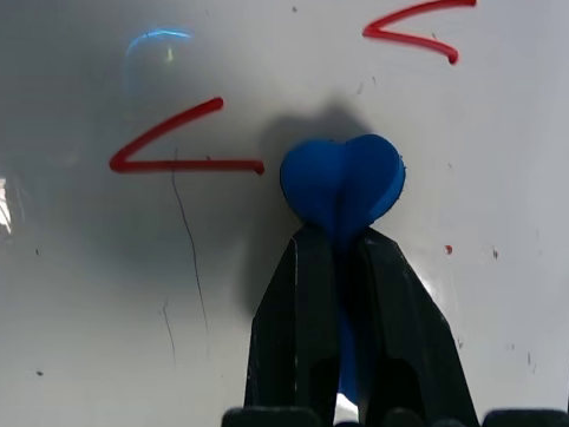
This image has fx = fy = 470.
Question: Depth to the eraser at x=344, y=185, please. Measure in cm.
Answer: Close to 12 cm.

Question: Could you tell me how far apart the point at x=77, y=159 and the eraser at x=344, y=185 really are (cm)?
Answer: I get 7 cm.

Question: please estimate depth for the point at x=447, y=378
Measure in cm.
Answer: 8 cm from the camera.

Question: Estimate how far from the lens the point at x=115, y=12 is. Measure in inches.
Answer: Around 5 in.

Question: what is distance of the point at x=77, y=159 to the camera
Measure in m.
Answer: Looks like 0.12 m.

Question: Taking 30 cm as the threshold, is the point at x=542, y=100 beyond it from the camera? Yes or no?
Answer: No

